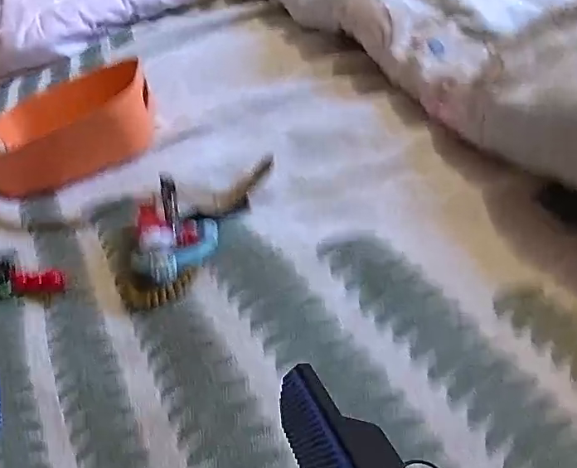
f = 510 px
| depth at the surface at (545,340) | 263 mm |
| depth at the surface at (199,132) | 513 mm |
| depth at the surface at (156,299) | 332 mm |
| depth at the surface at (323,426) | 94 mm |
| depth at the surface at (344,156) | 436 mm |
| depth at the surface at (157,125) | 540 mm |
